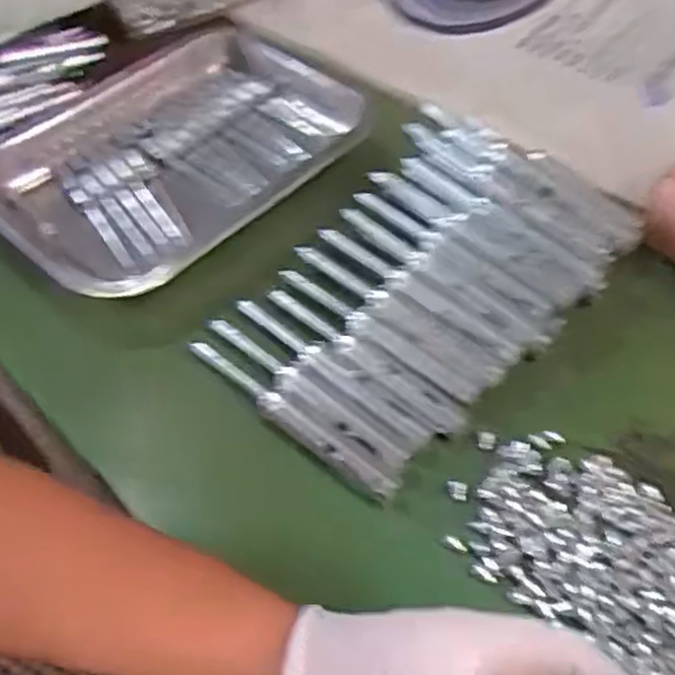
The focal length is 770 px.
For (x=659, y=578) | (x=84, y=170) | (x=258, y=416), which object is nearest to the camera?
(x=659, y=578)

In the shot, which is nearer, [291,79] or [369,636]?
[369,636]

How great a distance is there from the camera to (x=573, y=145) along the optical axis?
2.045 ft

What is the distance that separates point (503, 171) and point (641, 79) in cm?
22.1

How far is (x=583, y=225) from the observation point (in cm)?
45.3

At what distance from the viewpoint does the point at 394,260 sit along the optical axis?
18.92 inches

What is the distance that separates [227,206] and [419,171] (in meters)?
0.137

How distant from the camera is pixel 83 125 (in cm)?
57.7

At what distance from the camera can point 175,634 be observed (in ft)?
1.053

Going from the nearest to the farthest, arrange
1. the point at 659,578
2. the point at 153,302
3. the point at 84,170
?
the point at 659,578 < the point at 153,302 < the point at 84,170

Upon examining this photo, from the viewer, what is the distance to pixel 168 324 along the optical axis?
467 mm

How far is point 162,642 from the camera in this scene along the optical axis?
321 millimetres

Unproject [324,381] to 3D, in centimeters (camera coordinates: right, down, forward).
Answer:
(-0.7, 2.6, 44.0)

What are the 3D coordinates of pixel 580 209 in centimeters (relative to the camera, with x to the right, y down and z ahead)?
(14.6, -7.7, 45.9)

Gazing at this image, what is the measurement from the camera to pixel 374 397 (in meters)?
0.433

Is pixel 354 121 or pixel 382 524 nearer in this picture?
pixel 382 524

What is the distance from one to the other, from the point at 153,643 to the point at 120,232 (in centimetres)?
29.5

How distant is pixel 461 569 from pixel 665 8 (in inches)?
21.10

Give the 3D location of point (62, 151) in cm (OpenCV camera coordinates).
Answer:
(-20.5, -13.9, 57.4)

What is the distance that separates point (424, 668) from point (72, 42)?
0.565 m

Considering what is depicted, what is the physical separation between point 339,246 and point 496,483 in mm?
178

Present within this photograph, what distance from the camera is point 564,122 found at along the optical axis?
618 mm

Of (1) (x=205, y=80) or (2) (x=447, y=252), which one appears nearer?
(2) (x=447, y=252)
